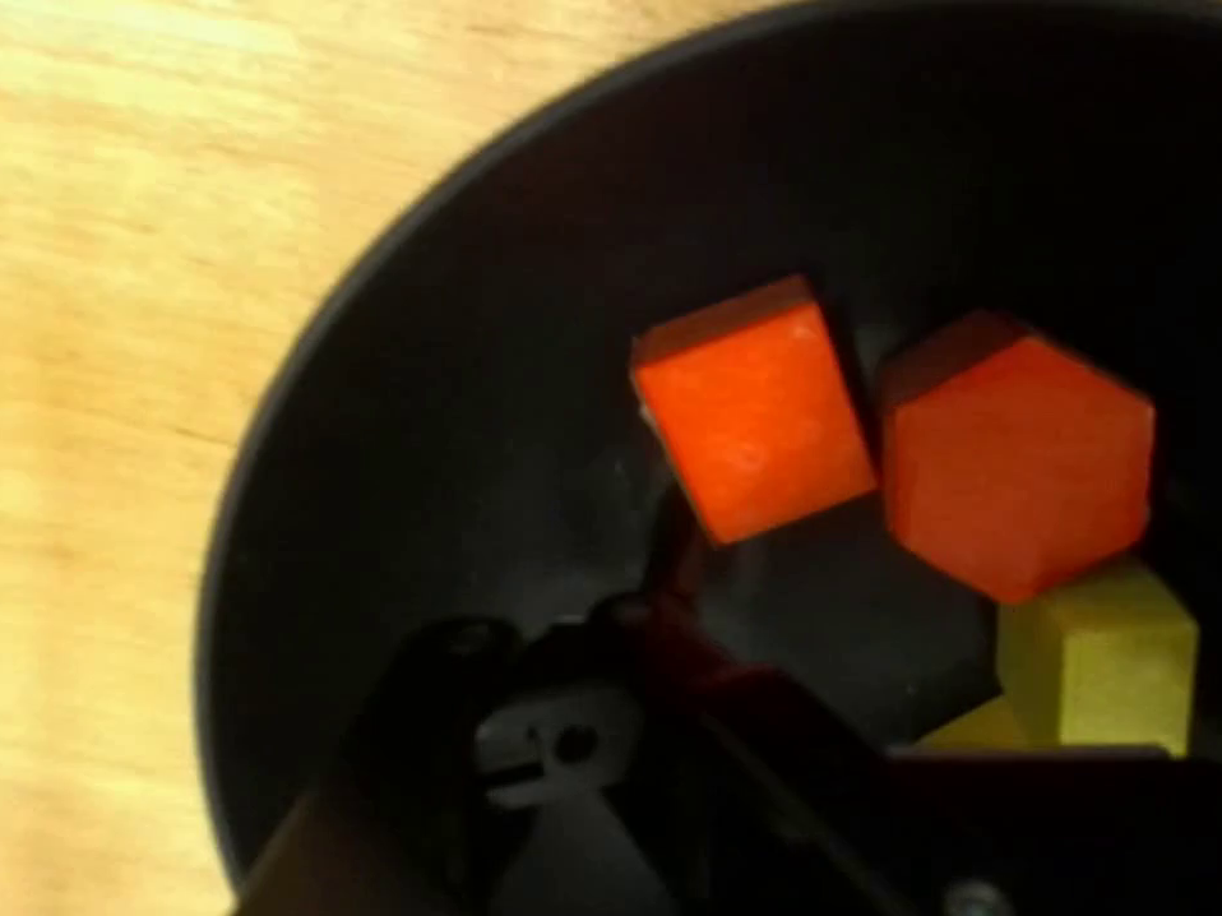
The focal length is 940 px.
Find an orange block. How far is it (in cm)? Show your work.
Location: (757, 413)
Opposite edges: (711, 306), (790, 522)
Span in the image = √((790 - 711)² + (522 - 306)²) = 230 px
Real span ≈ 3.5 cm
Depth = focal length · real span / span in the image = 940 · 3.5 / 230 = 14.3 cm
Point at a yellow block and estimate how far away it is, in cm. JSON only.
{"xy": [1125, 662], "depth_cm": 13.2}
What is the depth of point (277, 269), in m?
0.158
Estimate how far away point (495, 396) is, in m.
0.129
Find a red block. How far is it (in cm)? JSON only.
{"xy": [1022, 465], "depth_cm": 13.2}
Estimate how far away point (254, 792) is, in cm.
11.5
